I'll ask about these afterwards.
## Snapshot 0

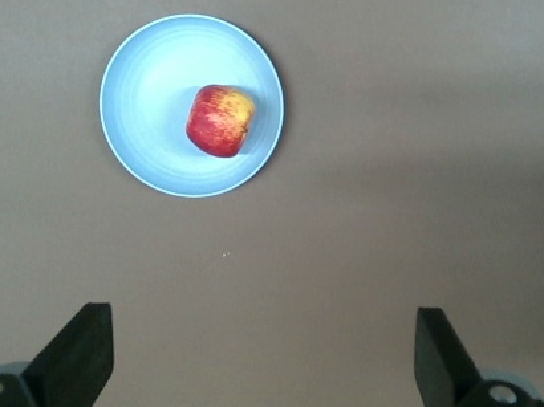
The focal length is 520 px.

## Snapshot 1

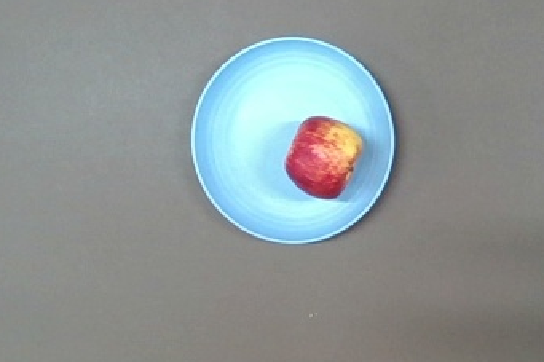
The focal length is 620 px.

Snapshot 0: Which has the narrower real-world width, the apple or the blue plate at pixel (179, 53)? the apple
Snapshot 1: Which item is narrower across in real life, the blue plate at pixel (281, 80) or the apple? the apple
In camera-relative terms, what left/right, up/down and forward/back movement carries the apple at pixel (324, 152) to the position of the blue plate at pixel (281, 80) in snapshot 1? left 4.4 cm, up 8.1 cm, forward 5.9 cm
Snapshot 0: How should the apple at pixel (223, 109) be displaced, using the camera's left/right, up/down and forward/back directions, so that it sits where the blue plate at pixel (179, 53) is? left 5.7 cm, up 6.5 cm, forward 5.7 cm
